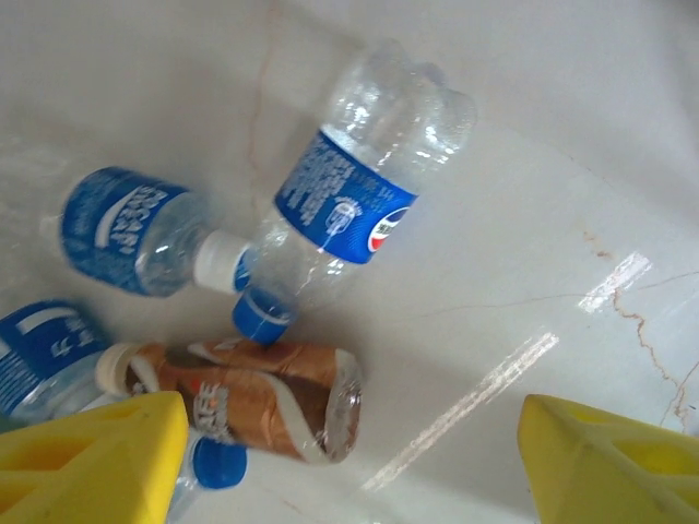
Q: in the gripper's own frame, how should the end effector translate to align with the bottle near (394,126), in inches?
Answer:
right: 0.7 inches / up: 1.7 inches
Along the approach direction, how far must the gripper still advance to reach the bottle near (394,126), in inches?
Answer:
4.4 inches
